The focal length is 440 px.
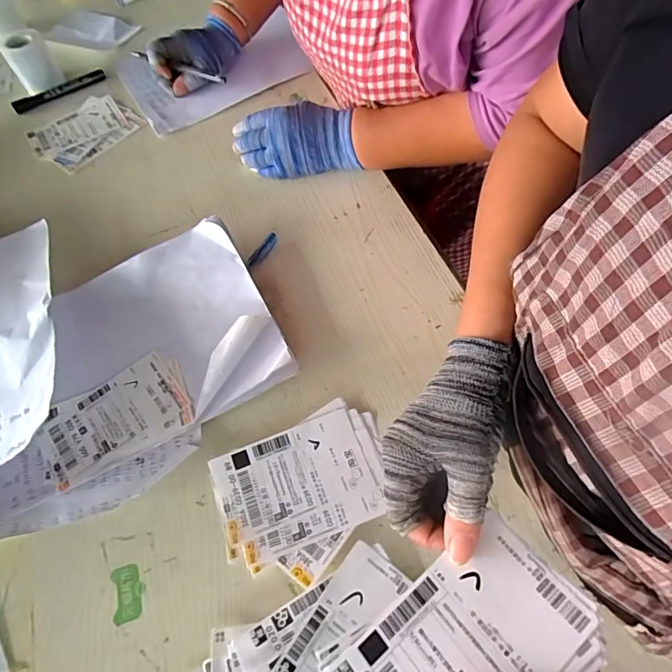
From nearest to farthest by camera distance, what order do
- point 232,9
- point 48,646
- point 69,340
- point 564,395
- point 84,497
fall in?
point 564,395 < point 48,646 < point 84,497 < point 69,340 < point 232,9

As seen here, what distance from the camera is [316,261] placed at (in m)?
0.50

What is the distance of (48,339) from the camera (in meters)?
0.41

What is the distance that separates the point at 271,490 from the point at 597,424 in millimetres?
261

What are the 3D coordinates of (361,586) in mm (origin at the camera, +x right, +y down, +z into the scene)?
(20, 193, 340)

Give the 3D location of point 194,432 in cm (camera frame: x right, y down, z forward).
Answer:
(-12.9, 8.8, 40.2)

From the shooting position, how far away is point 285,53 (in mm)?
655

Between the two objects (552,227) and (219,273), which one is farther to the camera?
(219,273)

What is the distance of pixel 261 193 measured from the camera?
1.794 feet

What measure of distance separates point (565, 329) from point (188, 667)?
34.6cm

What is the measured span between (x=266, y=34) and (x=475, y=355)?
24.68 inches

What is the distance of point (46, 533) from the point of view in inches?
14.42

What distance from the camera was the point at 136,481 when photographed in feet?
1.26

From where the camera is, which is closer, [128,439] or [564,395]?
[564,395]

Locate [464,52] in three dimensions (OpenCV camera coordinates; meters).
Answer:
(0.117, -0.258, 0.403)

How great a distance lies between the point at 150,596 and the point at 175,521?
0.181 ft

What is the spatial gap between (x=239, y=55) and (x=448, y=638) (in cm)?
72.1

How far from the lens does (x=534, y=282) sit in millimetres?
253

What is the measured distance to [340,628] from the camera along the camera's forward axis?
1.073ft

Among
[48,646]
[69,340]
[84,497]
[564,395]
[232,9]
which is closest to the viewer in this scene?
[564,395]

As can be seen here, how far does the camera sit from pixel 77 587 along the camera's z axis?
35.0cm

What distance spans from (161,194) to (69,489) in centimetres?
35.4

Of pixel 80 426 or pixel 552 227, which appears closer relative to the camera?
pixel 552 227
